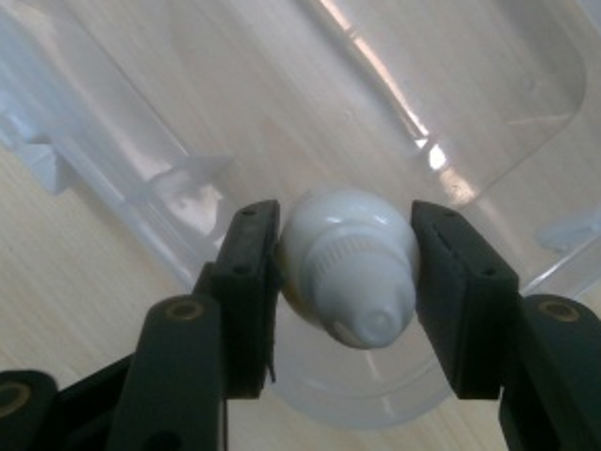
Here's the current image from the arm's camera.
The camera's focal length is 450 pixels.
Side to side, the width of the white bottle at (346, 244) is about one inch.
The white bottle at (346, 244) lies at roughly three inches from the camera.
